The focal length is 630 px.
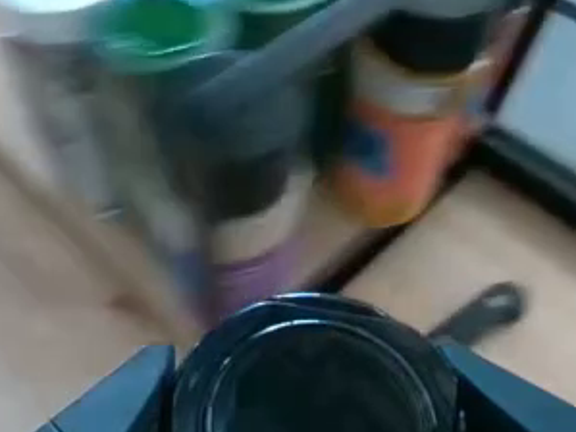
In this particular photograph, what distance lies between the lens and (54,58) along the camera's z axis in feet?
0.698

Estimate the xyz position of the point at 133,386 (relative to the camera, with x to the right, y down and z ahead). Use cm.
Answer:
(-2.1, 2.3, 8.3)

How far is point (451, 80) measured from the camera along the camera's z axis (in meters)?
0.226

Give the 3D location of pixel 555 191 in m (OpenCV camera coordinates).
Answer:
(0.146, -0.012, 0.353)

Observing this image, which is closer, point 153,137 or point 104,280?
point 153,137

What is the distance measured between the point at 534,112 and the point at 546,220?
1.329 meters

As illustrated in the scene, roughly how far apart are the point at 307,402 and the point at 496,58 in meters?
0.230

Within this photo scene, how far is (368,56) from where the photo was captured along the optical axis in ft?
0.753

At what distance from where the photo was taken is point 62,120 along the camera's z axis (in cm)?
23.5

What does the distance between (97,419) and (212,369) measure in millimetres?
21

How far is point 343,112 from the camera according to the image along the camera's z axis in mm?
255

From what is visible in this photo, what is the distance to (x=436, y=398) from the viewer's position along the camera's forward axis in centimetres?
8.8

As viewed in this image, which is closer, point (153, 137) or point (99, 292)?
point (153, 137)

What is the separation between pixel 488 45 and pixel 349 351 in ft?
0.562

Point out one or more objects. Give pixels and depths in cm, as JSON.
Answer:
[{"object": "dark-lidded jar", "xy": [313, 419], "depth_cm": 8.6}]

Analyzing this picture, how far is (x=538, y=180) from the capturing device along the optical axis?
35.6cm

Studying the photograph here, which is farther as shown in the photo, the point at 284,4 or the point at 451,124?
the point at 451,124

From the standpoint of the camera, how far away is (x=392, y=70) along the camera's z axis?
0.226 meters
